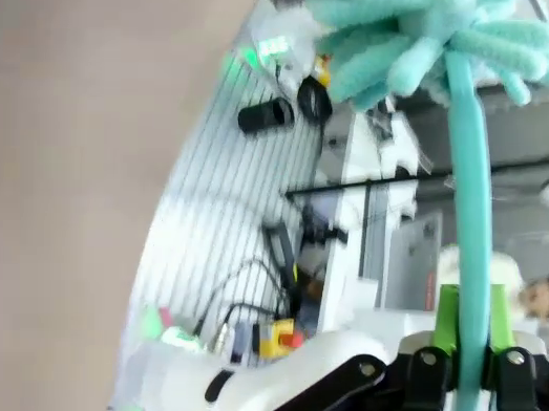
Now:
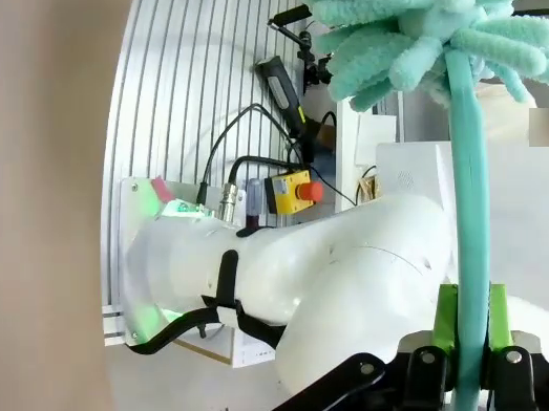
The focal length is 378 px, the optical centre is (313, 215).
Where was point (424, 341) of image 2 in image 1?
on the gripper
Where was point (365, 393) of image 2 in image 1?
on the gripper
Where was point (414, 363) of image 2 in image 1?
on the gripper
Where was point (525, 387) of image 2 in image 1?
on the gripper
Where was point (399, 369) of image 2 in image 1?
on the gripper
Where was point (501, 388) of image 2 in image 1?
on the gripper
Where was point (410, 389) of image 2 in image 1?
on the gripper
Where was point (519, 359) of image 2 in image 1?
on the gripper
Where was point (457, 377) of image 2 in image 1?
on the gripper
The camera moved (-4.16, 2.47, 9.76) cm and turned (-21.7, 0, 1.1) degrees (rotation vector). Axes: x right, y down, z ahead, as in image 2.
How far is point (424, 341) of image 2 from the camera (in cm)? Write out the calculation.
Same point in image 1: it moves with the camera, so can't triangulate
Depth ~ 11.2 cm
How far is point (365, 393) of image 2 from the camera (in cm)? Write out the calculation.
Same point in image 1: it moves with the camera, so can't triangulate
Depth ~ 9.5 cm
